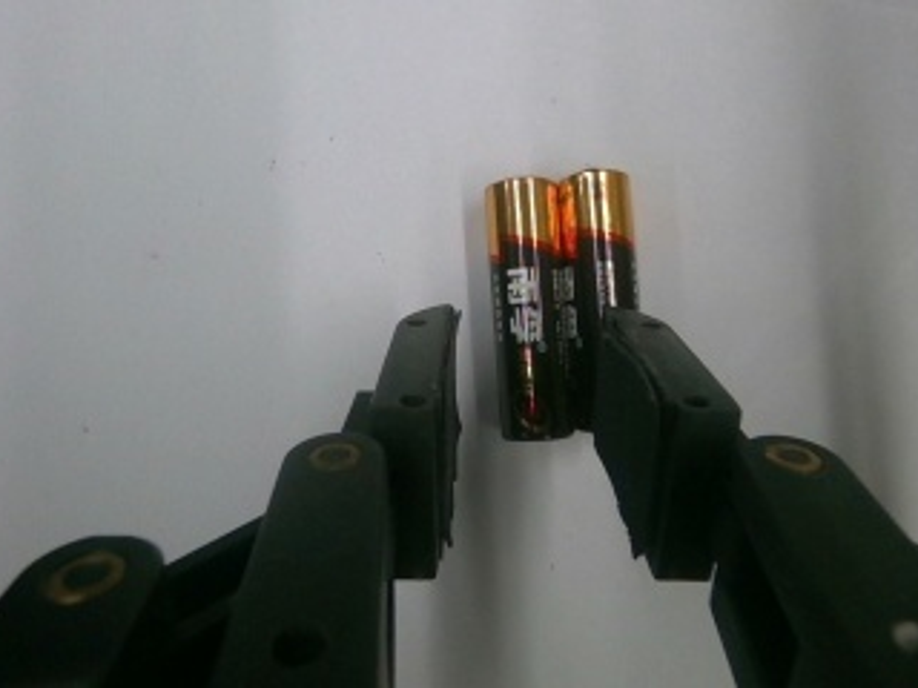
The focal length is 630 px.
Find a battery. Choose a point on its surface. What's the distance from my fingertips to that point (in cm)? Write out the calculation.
Where the fingertips would meet: at (527, 380), depth ≈ 11.2 cm
Battery: at (523, 196), depth ≈ 11.8 cm
Forward = object depth − fingertip depth = 11.8 − 11.2 = 0.6 cm
Right of the fingertips ≈ 0.0 cm
Down from the fingertips ≈ -3.4 cm
Straight-line distance = √(forward² + right² + down²) = √(0.6² + 0.0² + (-3.4)²) = 3.5 cm
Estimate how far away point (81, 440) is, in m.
0.125
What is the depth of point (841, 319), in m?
0.132
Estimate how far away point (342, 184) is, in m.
0.129
